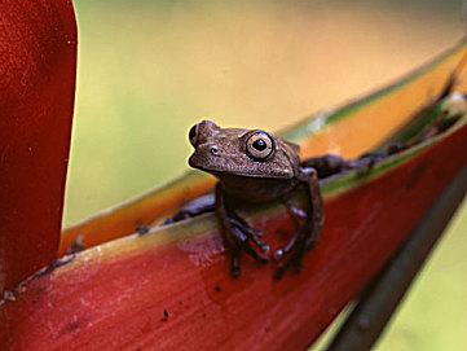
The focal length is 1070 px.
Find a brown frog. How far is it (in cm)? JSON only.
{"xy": [254, 184], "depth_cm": 14.5}
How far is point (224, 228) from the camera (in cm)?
14.2
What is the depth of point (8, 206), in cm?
12.3
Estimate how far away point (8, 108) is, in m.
0.115
